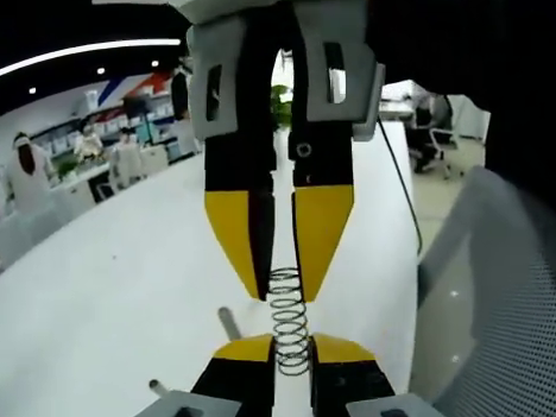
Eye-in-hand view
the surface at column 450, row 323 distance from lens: 203 mm.
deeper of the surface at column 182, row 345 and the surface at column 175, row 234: The surface at column 175, row 234.
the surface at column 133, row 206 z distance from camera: 813 mm.
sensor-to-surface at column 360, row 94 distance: 77 mm.
